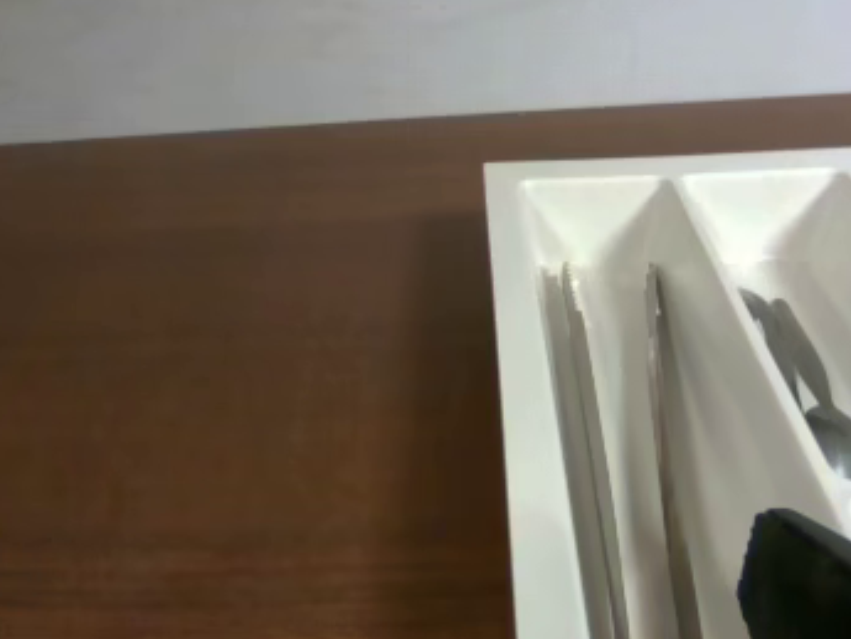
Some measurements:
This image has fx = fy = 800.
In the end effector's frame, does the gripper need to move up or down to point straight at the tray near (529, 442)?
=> Down
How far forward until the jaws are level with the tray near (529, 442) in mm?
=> 135 millimetres
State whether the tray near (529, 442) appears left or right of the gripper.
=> Right
